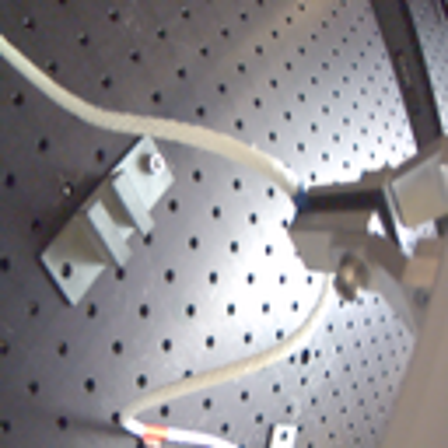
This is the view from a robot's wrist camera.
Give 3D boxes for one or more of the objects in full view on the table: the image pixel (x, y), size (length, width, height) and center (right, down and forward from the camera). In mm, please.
1. gray metal bracket: [96, 236], [88, 32, 29], [-62, -3, 203] mm

